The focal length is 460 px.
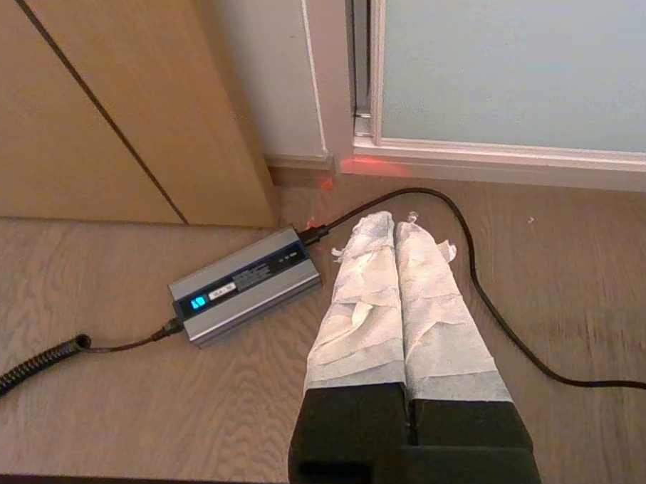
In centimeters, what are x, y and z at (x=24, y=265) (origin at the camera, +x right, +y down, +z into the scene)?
(-54.8, 4.3, 87.0)

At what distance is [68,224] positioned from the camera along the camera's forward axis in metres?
0.897

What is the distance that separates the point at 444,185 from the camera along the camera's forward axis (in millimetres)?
856

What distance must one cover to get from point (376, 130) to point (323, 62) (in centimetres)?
17.8

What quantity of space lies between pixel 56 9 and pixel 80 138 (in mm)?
215

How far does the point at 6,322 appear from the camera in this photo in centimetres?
82.6

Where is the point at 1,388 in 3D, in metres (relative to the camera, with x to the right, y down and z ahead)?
(-0.516, 0.237, 0.756)

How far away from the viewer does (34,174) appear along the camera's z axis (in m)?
0.728

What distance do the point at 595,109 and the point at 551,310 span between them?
0.321m

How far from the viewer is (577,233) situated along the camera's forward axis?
0.793 meters

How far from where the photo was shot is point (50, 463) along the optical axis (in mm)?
719

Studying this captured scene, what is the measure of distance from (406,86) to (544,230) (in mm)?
359

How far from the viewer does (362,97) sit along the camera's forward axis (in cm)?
76.9

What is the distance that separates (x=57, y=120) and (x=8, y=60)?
0.099 meters

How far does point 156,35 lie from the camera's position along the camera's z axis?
0.467 meters

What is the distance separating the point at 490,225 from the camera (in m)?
0.814

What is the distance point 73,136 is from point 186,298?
284mm

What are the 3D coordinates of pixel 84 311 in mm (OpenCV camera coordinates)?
(-414, 121, 819)
